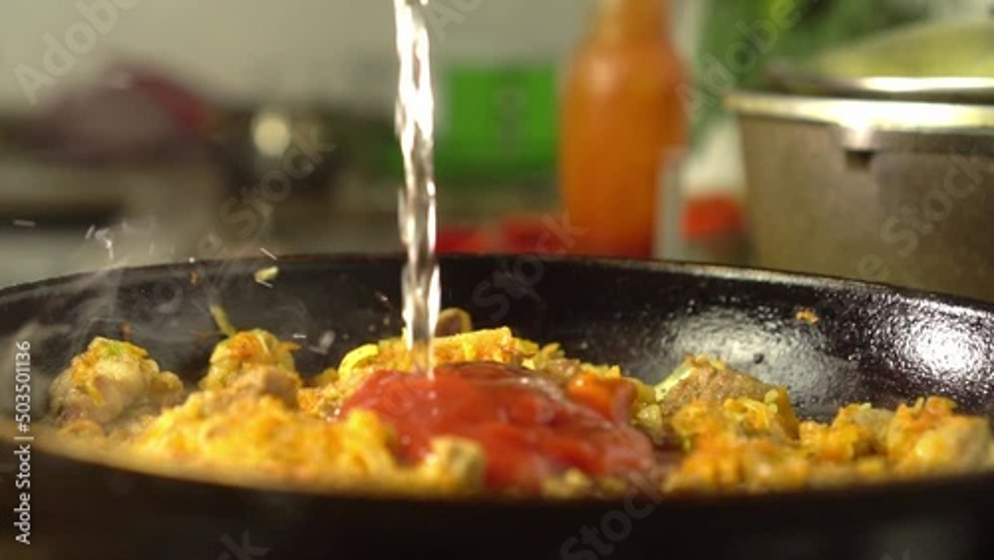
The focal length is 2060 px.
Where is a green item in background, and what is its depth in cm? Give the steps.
Position in the image: (494, 124)
Edges: (396, 175), (555, 88)
Size in the image = √((555 - 396)² + (175 - 88)²) = 181 px
Actual size ≈ 12.2 cm
Depth = focal length × actual size / size in the image = 2060 × 12.2 / 181 = 138.9 cm
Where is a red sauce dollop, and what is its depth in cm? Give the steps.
Position in the image: (513, 421)
Edges: (350, 398), (649, 441)
Size in the image = √((649 - 350)² + (441 - 398)²) = 302 px
Actual size ≈ 7.9 cm
Depth = focal length × actual size / size in the image = 2060 × 7.9 / 302 = 53.9 cm
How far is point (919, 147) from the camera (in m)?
0.679
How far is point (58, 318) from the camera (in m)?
0.589
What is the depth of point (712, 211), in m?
0.950
